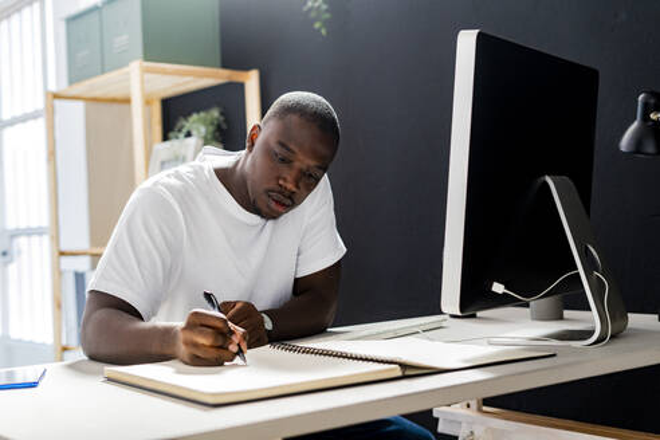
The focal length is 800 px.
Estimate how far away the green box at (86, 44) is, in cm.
367.4
